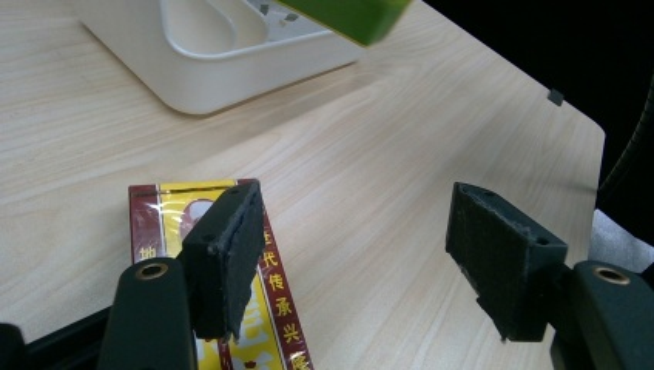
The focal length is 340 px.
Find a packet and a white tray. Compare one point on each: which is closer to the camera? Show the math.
Packet: pixel (178, 224), depth ≈ 14.6 cm
White tray: pixel (224, 73), depth ≈ 19.4 cm
Depths: 14.6 < 19.4
Answer: packet
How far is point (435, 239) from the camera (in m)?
0.230
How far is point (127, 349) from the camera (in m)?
0.049
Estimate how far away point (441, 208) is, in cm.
25.1
